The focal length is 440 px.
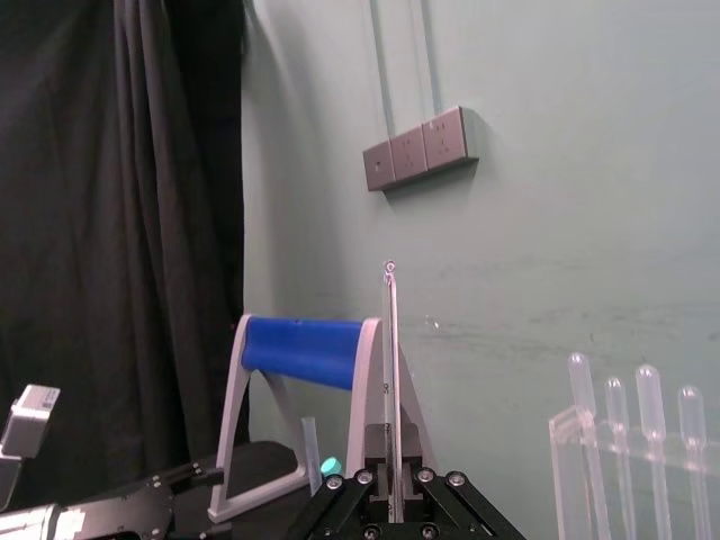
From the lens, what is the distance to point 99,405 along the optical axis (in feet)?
3.70

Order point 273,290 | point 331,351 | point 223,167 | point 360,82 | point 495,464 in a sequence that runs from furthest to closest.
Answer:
point 273,290 > point 223,167 > point 360,82 > point 495,464 > point 331,351

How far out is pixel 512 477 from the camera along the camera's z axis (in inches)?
30.22

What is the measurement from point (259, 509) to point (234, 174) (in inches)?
37.24

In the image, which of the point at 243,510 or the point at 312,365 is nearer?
the point at 312,365

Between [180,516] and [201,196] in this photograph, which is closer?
[180,516]

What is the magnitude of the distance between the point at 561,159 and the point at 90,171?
1.14 metres

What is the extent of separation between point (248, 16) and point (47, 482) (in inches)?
55.32

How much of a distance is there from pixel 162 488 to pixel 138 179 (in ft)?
2.63

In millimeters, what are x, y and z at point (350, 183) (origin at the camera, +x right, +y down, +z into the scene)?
(-33, -219, 1042)

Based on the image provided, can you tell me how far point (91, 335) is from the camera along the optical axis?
1134 mm

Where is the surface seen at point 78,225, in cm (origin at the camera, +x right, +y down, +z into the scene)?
(-74.1, -13.4, 113.8)

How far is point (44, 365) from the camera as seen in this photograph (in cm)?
110.0

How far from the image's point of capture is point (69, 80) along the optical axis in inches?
44.85

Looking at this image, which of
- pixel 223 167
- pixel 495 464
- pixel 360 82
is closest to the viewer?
pixel 495 464

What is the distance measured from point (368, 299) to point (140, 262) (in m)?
0.55

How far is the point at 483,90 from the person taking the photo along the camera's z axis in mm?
739

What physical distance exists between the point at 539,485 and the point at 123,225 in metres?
1.09

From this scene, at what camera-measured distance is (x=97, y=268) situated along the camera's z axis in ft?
3.74

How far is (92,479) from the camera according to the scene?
1136 millimetres

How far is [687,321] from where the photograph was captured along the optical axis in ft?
1.79

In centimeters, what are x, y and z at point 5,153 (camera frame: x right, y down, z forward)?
(-87.6, -30.2, 107.0)

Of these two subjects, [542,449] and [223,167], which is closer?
[542,449]
